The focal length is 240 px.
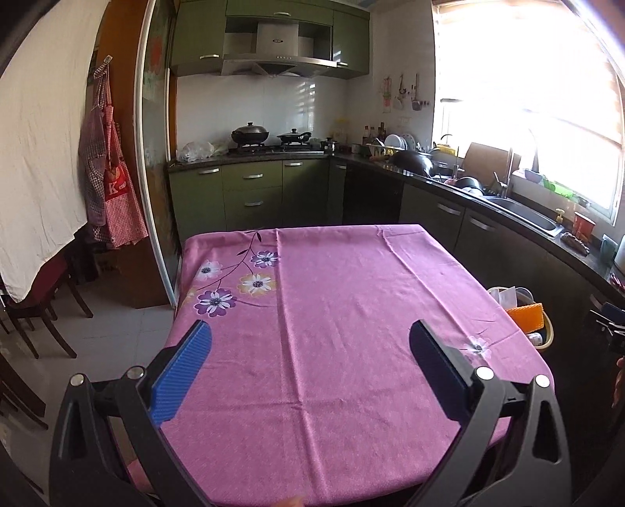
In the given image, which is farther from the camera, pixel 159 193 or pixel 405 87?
pixel 405 87

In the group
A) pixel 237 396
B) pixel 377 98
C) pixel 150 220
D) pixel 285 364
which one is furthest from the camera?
pixel 377 98

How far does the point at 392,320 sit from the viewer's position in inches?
13.53

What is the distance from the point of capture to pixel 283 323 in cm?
33.9

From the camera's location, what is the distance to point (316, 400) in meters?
0.232

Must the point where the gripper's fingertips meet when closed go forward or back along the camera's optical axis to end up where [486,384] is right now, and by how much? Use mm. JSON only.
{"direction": "back", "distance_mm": 75}

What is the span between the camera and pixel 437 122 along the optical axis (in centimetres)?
137.3

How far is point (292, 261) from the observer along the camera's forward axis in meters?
0.488

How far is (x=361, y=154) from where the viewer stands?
190.8 cm

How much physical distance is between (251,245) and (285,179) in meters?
1.390

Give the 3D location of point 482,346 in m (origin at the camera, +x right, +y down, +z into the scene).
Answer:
(0.266, 0.139, 0.281)

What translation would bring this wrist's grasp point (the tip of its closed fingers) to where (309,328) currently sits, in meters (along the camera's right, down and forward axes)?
(-0.001, 0.068, 0.201)

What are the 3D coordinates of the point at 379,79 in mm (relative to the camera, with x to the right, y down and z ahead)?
(637, -1613, 1684)

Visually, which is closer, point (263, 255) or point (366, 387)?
point (366, 387)

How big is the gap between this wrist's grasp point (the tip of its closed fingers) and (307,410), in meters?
0.158

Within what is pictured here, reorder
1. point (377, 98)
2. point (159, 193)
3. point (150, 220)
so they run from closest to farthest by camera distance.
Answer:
point (150, 220)
point (159, 193)
point (377, 98)

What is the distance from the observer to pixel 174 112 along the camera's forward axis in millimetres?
1582

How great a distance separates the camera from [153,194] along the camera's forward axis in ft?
3.727

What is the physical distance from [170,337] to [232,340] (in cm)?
10.0

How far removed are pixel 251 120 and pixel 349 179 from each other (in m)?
1.109

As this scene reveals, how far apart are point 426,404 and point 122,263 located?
1.534 m

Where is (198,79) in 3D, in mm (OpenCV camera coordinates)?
(-985, -1569, 1526)

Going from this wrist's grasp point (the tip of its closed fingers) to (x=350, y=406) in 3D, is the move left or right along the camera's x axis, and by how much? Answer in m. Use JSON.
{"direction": "right", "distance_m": 0.045}

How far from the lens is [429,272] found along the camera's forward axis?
46.6cm

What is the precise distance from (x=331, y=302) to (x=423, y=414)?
0.226 metres

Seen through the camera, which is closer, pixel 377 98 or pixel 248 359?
pixel 248 359

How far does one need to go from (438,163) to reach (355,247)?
4.010ft
